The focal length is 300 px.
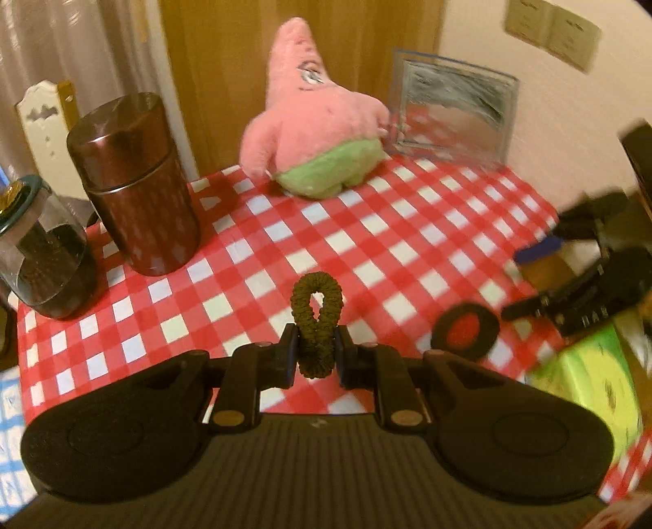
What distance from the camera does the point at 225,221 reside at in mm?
378

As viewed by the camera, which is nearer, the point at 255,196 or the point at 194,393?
the point at 194,393

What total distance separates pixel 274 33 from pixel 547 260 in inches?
17.72

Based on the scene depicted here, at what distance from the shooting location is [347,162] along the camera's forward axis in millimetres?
352

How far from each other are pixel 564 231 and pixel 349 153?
0.257 meters

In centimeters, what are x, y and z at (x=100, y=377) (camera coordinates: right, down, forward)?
(-23.2, 12.9, 24.5)

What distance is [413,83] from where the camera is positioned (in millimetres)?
386

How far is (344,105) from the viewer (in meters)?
0.324

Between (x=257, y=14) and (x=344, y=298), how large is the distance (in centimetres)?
37.3

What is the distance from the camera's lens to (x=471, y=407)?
6.0 cm

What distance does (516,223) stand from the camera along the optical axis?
38.1 cm

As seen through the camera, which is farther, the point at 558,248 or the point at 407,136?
the point at 407,136

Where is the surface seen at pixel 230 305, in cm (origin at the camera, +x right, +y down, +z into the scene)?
(-9.2, 5.1, 30.8)

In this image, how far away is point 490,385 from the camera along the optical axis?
0.070 meters

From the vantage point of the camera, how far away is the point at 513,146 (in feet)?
1.462

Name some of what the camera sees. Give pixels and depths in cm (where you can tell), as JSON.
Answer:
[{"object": "plush toy", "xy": [314, 122], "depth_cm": 31.9}, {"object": "olive hair tie", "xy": [316, 322]}]

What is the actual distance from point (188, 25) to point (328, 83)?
0.195 meters

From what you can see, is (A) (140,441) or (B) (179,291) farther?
(B) (179,291)
